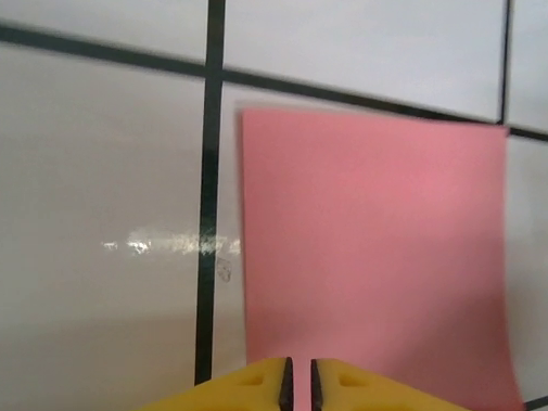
Between the point at (196, 152) and the point at (449, 239), how far is it? (in millimetres)
Answer: 83 mm
What's the depth to the point at (258, 102)? (in millimetres)
Answer: 102 mm
Is the point at (196, 152) or is the point at (392, 360) the farther one from the camera?
Answer: the point at (392, 360)
Looking at this photo, is the point at (176, 77) or the point at (449, 239) farther from where the picture was taken?
Answer: the point at (449, 239)
I want to know how far the point at (176, 77) is from the point at (109, 283). (in millimetres)
Answer: 45 mm
